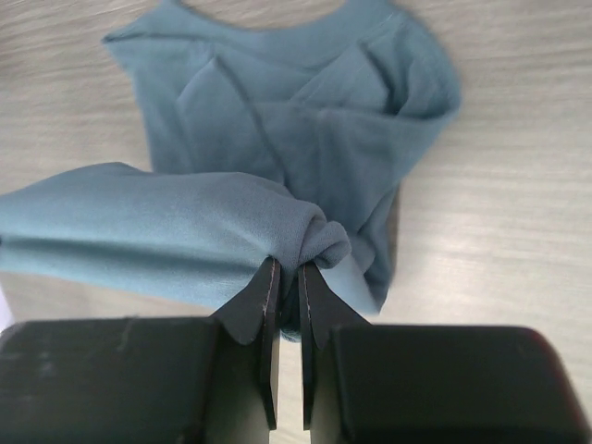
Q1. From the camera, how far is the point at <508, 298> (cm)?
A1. About 23.8cm.

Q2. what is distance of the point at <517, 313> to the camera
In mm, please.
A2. About 238mm from the camera.

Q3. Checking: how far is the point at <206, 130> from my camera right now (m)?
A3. Around 0.293m.

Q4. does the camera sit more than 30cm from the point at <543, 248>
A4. No.

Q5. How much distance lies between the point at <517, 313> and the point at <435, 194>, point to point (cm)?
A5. Best guess: 9.6cm.

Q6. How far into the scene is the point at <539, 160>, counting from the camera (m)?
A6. Looks like 0.203m.

